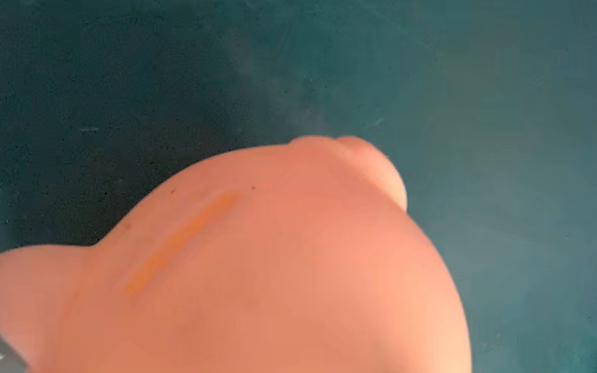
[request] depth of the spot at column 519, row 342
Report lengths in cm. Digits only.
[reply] 28.5
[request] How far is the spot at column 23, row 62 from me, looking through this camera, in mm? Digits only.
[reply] 147
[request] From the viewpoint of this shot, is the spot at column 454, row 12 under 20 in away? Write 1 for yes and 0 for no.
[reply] 1
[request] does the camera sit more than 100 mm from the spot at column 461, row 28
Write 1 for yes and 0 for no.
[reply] 1
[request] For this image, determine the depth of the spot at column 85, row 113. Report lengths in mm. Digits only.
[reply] 159
